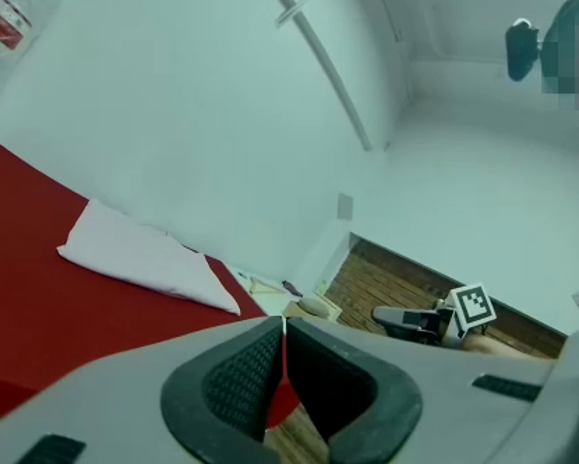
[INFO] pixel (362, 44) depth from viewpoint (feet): 3.8
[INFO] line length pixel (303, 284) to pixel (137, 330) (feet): 4.3
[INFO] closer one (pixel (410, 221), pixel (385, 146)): pixel (410, 221)
